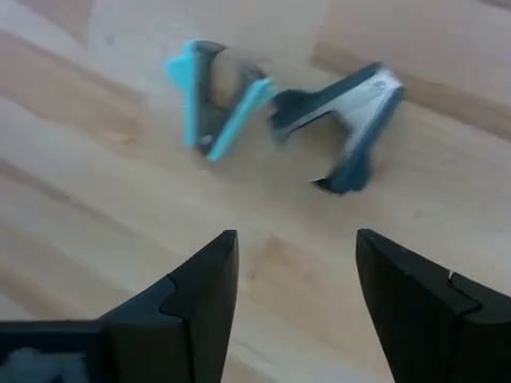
the teal staple remover at column 215, row 121 lateral side ... left
viewer distance to the teal staple remover at column 215, row 121 ... 17.3 centimetres
EE-frame vertical error the teal staple remover at column 215, row 121 ... up 2.7 centimetres
